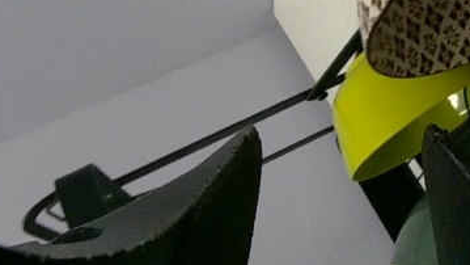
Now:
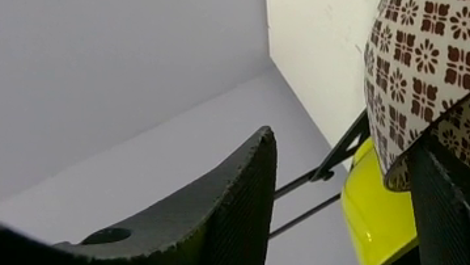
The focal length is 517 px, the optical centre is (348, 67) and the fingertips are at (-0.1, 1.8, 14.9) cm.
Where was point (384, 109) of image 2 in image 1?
out of view
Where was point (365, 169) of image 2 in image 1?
[355, 78]
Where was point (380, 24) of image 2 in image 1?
out of view
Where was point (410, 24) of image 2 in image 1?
out of view
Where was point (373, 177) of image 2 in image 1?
[361, 83]
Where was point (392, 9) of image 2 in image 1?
out of view
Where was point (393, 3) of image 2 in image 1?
out of view
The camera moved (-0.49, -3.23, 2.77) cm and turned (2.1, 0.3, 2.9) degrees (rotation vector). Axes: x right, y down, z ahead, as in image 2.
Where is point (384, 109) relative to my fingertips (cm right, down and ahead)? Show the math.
Same point in image 1: out of view, so can't triangulate
Estimated depth ≈ 13.7 cm
Right of the camera = (x - centre x) · depth / focal length = (384 - 348) · 13.7 / 517 = 1.0 cm
Down from the camera = (y - centre y) · depth / focal length = (109 - 67) · 13.7 / 517 = 1.1 cm
From the fingertips = (right, down, depth) - fingertips = (1.0, 1.1, 13.7) - (-0.1, 1.8, 14.9) = (1.1, -0.7, -1.2) cm
Between the fingers? maybe
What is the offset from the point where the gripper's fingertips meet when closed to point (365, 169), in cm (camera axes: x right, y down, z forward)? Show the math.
Same point in image 1: (355, 78)
Lens distortion: small
With the camera's turn undone = (355, 78) rotated by (-2.1, -0.3, -2.9) degrees = (353, 97)
Shift in y = 97 - 169 = -72 px
Pixels from centre = 97 - 67 = 30 px
Depth = (focal length · move down - pixels from centre · move ahead) / shift = (517 · (-3.23) - 30 · 2.77) / (-72) = (-1669.91 - 83.1) / (-72) = -1753.01 / (-72) = 24.3 cm
Right of the camera = (x - centre x) · depth / focal length = (365 - 348) · 24.3 / 517 = 0.8 cm
Down from the camera = (y - centre y) · depth / focal length = (169 - 67) · 24.3 / 517 = 4.8 cm
From the fingertips = (right, down, depth) - fingertips = (0.8, 4.8, 24.3) - (-0.1, 1.8, 14.9) = (0.9, 3.0, 9.4) cm
Between the fingers? no
